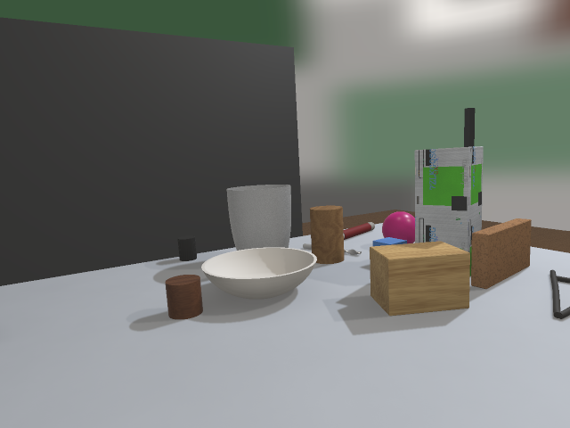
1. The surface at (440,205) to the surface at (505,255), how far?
About 8.0 centimeters.
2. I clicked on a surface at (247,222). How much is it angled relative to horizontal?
About 86 degrees.
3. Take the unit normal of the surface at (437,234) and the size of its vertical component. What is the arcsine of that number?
About 0 degrees.
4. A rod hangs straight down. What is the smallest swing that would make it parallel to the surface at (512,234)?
About 0 degrees.
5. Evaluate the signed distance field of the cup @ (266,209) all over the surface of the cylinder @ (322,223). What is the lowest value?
About 2.6 centimeters.
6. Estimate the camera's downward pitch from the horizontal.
About 8 degrees.
